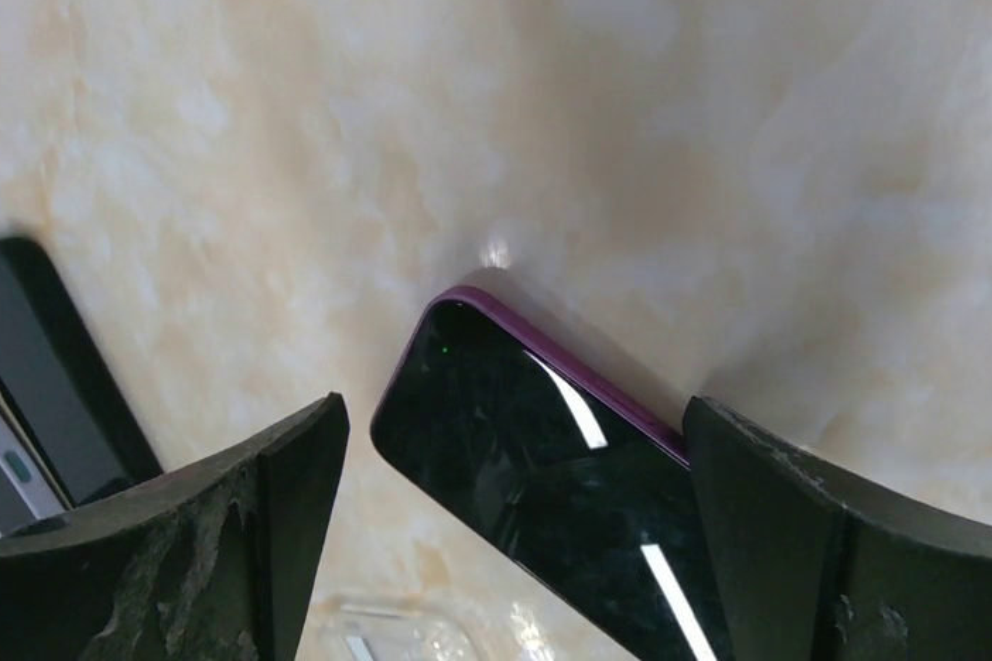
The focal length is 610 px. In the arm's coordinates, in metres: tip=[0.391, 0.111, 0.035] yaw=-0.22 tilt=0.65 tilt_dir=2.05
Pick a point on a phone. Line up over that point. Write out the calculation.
Phone: pixel (517, 438)
Where the gripper would land: (535, 391)
Error right in the image ≈ -0.004 m
Error up in the image ≈ -0.014 m
Image right, in the arm's axes = (cos(yaw), sin(yaw)) = (cos(-0.22), sin(-0.22)) = (0.976, -0.218)
Image up, in the arm's axes = (-sin(yaw), cos(yaw)) = (0.218, 0.976)
Move = error right * image right + error up * image up = -0.004 * (0.976, -0.218) + (-0.014) * (0.218, 0.976) = (-0.007, -0.013) m
Goal = tip + move = (0.391, 0.111) + (-0.007, -0.013) = (0.384, 0.098) m
Length of the move = sqrt((-0.007)^2 + (-0.013)^2) = 0.015 m
Lined up to begin with (within 0.02 m)? 0.015 < 0.02, so yes
